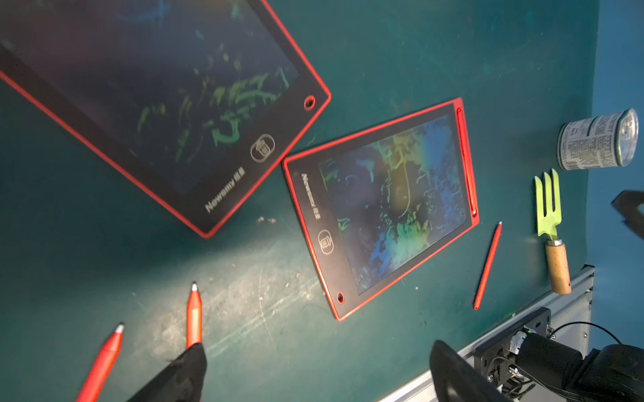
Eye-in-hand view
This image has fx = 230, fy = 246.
From where the picture was taken, the spot at (x=418, y=329) is about 25.7 centimeters away.
The z-distance from the camera to the spot at (x=445, y=228) is 26.1 centimeters.
How much farther the spot at (x=431, y=36) is than the spot at (x=246, y=210) from the camera: 6.0 centimeters.
From where the picture was taken, the spot at (x=385, y=92) is about 20.9 centimeters away.
The estimated depth of the spot at (x=508, y=20) from the camera is 27.6 centimeters.
